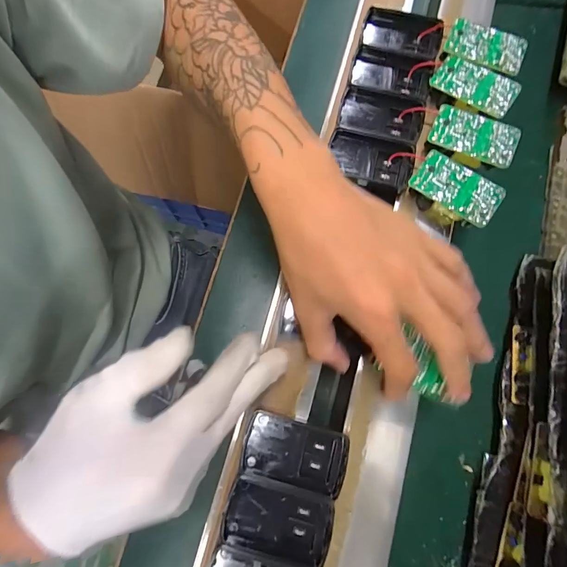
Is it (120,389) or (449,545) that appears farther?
(449,545)

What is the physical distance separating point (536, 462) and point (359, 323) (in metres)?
0.183

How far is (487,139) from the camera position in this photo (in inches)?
10.46

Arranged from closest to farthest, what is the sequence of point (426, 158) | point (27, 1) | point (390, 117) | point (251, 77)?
point (27, 1) < point (251, 77) < point (426, 158) < point (390, 117)

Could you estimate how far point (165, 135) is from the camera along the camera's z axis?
0.457m

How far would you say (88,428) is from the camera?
17.1 centimetres

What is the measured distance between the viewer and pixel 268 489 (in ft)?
0.782

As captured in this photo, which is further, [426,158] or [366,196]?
[426,158]

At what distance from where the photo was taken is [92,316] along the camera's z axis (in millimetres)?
311

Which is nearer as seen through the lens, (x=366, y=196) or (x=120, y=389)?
(x=120, y=389)

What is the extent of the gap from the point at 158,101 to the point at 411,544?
51.4cm

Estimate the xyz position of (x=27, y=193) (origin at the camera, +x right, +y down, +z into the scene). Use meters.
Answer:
(-0.160, -0.056, 0.213)

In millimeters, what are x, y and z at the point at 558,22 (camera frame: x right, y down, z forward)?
(315, -301, 391)

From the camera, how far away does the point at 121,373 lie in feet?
0.607

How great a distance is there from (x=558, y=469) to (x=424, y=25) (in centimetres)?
36.7

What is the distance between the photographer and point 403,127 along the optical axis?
296mm

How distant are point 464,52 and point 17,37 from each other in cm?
31.5

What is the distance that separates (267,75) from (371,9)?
6.36 inches

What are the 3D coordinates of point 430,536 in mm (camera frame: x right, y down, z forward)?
(120, 205, 283)

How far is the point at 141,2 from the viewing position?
0.726ft

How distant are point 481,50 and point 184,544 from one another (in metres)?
0.472

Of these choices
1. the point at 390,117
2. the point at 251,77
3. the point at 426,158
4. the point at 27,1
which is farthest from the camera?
the point at 390,117

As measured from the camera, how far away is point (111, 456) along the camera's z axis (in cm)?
16.9
